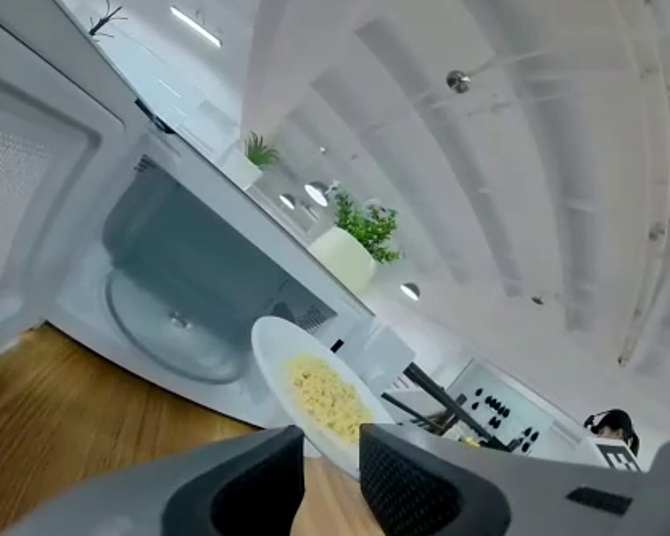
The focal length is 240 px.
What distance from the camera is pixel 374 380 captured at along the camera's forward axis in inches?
12.06

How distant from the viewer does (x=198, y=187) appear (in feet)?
0.698

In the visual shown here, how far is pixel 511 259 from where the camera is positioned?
12.361 feet

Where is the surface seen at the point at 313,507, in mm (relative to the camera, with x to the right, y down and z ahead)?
(-27, 321, 233)

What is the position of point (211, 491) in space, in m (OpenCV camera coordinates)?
(-0.031, 0.054, 0.041)

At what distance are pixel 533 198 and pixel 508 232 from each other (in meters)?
0.876

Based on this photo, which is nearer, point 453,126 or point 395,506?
point 395,506

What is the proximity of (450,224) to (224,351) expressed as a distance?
468.1cm

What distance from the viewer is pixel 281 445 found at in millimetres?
71

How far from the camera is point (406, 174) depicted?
4.060 meters

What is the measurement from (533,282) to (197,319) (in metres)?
4.948

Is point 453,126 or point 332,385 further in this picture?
point 453,126

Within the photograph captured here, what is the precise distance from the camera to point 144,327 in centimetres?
25.3

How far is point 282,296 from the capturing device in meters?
0.478

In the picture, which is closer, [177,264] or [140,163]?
[140,163]

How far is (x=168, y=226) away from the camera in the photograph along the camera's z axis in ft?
1.360

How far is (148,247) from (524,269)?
4.856 m

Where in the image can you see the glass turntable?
(177, 325)

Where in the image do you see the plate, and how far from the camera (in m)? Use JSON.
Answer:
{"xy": [318, 388], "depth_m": 0.136}
